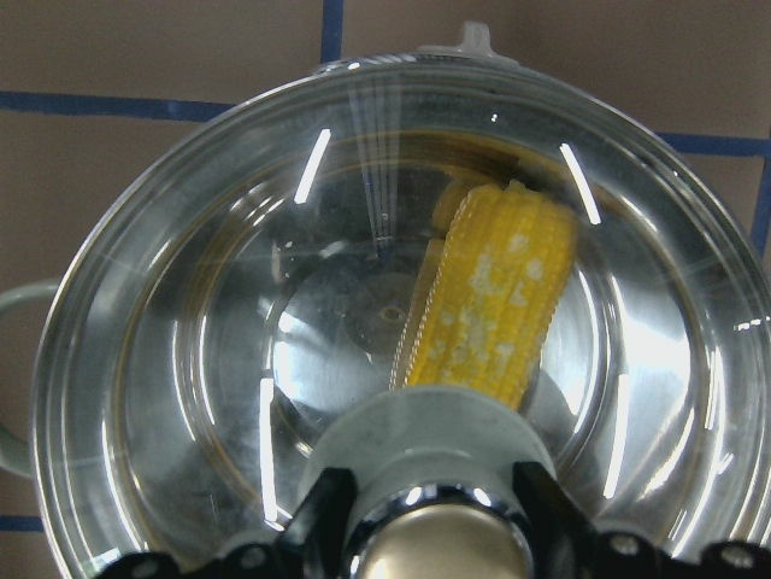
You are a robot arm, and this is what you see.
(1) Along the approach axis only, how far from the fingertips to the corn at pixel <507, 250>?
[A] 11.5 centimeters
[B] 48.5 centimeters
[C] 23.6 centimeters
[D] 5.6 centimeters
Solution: D
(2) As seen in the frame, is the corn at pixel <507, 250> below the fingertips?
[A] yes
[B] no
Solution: B
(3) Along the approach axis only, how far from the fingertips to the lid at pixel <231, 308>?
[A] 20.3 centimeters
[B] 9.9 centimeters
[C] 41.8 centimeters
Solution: B
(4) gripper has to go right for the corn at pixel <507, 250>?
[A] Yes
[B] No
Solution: A
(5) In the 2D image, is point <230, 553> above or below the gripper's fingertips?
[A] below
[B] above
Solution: A
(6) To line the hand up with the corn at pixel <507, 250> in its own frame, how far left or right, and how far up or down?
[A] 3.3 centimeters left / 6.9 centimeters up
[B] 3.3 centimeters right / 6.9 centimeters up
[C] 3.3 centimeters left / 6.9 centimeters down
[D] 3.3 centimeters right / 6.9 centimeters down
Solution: B
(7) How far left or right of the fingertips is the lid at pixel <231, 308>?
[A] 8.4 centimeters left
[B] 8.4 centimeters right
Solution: A
